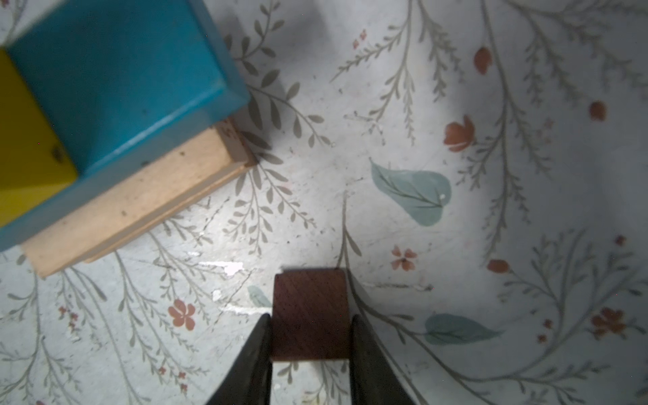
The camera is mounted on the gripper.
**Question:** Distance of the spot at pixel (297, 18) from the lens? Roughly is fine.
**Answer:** Roughly 8 cm.

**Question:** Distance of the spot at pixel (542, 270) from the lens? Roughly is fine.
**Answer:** Roughly 9 cm.

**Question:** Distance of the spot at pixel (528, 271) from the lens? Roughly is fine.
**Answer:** Roughly 9 cm.

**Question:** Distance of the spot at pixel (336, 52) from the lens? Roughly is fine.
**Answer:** Roughly 8 cm.

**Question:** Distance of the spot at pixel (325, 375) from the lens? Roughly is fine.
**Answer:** Roughly 11 cm.

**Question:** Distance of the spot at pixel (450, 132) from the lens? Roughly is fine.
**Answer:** Roughly 8 cm.

